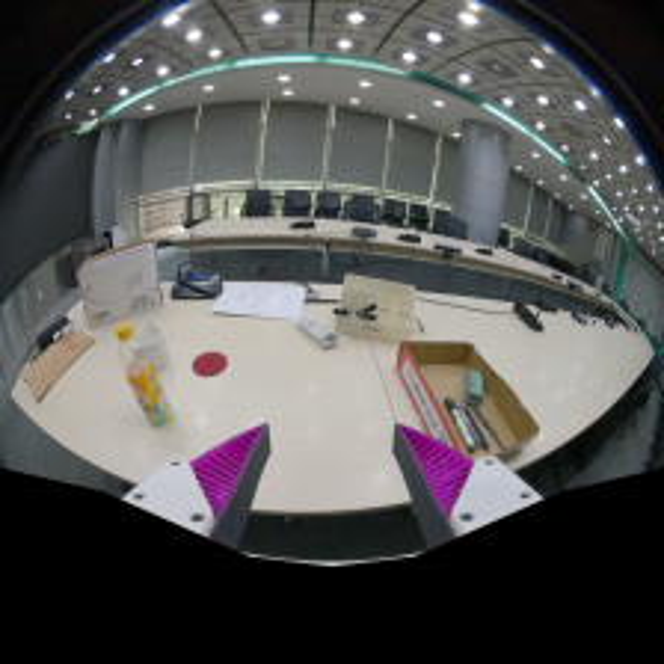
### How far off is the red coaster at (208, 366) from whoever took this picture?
Roughly 22.1 in.

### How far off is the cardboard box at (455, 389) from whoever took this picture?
Roughly 22.5 in.

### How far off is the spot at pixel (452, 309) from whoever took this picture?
Roughly 38.0 in.

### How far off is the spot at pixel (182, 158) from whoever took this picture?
Roughly 145.4 in.

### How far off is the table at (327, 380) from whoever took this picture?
Roughly 22.5 in.

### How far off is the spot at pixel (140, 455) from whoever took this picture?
Roughly 13.0 in.

